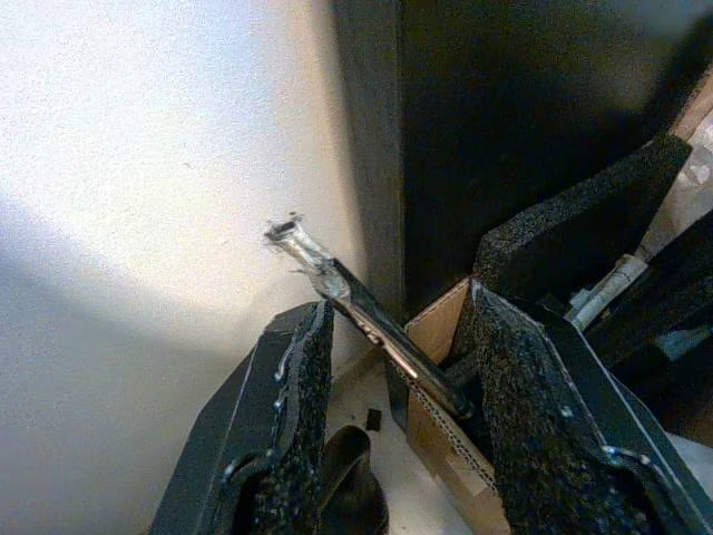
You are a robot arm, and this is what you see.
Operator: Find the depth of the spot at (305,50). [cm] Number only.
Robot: 28.7
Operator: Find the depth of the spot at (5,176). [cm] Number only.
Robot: 22.4
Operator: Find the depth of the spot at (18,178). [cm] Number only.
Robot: 22.8
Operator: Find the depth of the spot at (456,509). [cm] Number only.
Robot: 66.5
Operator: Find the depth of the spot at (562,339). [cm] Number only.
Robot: 7.8
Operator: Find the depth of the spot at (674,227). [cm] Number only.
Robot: 49.0
